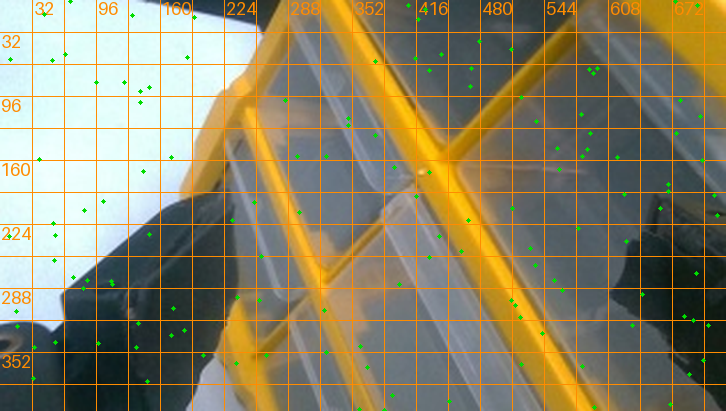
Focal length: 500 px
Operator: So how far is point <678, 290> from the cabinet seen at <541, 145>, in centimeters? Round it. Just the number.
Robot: 9
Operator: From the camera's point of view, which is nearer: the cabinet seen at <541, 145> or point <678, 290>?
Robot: point <678, 290>
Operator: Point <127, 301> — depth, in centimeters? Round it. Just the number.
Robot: 6
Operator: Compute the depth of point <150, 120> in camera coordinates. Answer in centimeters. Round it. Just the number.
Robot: 41
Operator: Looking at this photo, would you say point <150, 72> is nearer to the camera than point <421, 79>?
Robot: No
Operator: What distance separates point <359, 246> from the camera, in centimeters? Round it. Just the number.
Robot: 23
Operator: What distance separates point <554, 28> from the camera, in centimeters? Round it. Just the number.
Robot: 16
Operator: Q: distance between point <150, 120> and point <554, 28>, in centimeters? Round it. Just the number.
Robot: 35
